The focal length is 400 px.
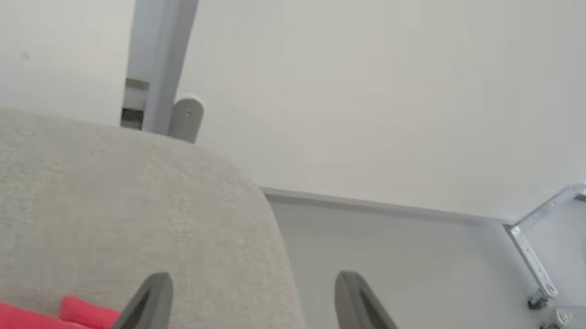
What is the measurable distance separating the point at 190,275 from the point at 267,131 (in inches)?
15.87

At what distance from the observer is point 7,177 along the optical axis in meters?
0.274

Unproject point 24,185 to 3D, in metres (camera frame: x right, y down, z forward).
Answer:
(-0.198, 0.014, 0.275)

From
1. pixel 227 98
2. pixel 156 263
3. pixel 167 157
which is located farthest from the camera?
pixel 227 98

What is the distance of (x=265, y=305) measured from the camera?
0.296m

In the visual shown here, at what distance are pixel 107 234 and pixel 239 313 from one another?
0.113m

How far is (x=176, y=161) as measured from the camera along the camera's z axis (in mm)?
377

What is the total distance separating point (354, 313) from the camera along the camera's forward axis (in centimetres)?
8.7

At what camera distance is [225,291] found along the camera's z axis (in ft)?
0.961

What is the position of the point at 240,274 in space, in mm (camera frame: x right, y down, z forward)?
(-42, 88, 312)

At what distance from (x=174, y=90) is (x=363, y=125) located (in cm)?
33.4

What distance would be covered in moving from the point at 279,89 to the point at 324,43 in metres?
0.089

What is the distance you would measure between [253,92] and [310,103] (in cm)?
10.0

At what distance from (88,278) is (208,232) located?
0.355 ft

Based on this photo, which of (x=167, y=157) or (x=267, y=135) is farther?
(x=267, y=135)

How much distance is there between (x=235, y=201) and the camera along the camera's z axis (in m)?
0.374

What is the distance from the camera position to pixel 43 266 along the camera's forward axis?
237 millimetres

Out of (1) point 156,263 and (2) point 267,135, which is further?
(2) point 267,135

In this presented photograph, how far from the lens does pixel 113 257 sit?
0.876 feet

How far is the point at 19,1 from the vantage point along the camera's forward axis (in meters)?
0.373

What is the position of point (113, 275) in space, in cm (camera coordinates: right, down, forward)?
(-12.2, 7.6, 25.6)

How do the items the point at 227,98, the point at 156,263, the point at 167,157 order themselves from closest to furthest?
the point at 156,263 → the point at 167,157 → the point at 227,98
